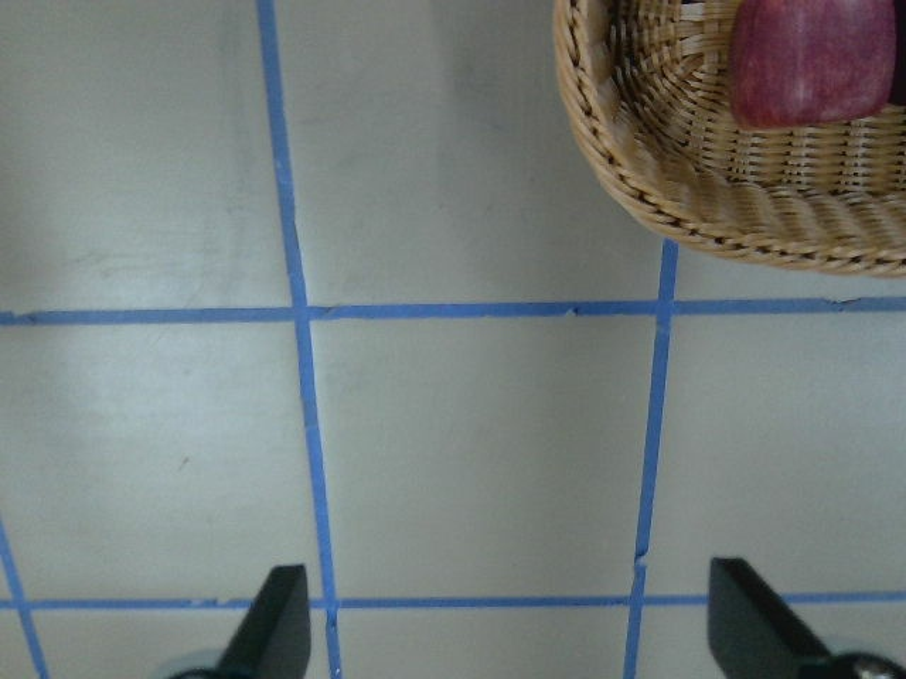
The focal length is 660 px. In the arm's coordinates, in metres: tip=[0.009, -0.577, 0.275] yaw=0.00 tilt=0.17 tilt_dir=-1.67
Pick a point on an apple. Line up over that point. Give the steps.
Apple: at (813, 62)
Where the gripper would land: (480, 311)
Error right in the image ~ 0.165 m
Error up in the image ~ 0.138 m
Image right, in the arm's axes = (cos(yaw), sin(yaw)) = (cos(0.00), sin(0.00)) = (1.000, 0.000)
Image up, in the arm's axes = (-sin(yaw), cos(yaw)) = (0.000, 1.000)
Move = error right * image right + error up * image up = 0.165 * (1.000, 0.000) + 0.138 * (0.000, 1.000) = (0.165, 0.138) m
Target = tip + move = (0.009, -0.577) + (0.165, 0.138) = (0.174, -0.439) m
Length of the move = sqrt(0.165**2 + 0.138**2) = 0.215 m
Lined up before moving (within 0.02 m)? 0.215 >= 0.02, so no
